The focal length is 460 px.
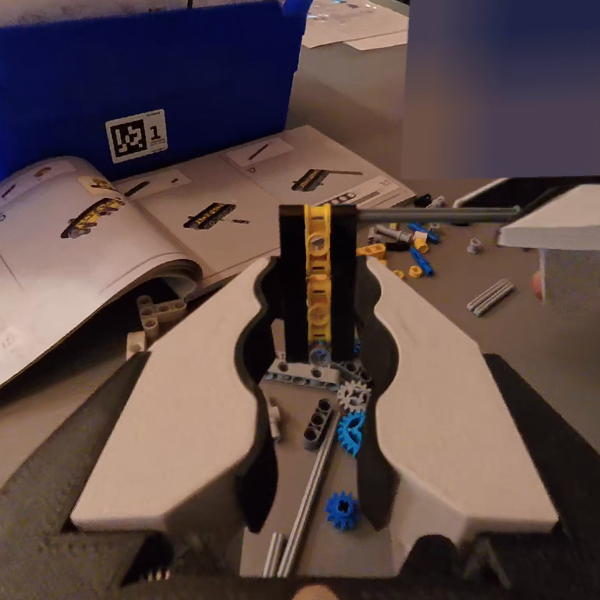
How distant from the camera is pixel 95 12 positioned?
9.87 inches

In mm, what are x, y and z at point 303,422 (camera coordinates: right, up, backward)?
(3, -57, -207)

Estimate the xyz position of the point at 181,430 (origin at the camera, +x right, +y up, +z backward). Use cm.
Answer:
(-1.9, -2.2, -7.7)

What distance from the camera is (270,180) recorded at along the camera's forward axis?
13.26 inches

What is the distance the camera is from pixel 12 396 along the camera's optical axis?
0.20 metres

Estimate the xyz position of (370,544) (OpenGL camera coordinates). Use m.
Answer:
(0.028, -0.095, -0.173)

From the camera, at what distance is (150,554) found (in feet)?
0.20

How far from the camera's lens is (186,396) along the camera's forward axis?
84 millimetres

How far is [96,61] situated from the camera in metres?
0.26

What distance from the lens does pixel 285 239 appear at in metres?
0.14

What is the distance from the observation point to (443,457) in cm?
7.1

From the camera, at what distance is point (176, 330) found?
10.2cm
